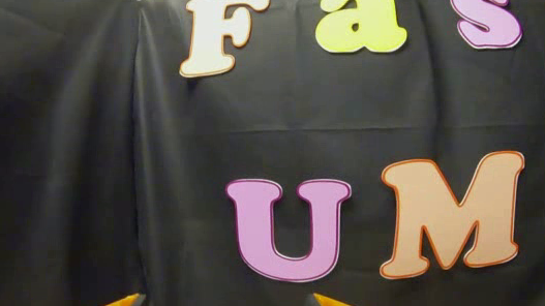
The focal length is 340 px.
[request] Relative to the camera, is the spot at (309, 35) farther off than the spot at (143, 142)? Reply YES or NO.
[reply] NO
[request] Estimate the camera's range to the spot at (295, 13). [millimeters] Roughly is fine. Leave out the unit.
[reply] 886
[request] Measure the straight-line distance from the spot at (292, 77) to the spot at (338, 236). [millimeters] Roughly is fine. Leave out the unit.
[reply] 483
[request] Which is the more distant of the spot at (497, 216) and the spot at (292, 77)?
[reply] spot at (292, 77)
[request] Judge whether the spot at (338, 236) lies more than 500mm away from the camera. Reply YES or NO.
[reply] YES
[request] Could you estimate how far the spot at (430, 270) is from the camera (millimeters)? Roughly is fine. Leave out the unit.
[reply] 695
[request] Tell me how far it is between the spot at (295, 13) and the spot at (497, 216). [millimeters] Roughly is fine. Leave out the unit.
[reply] 826
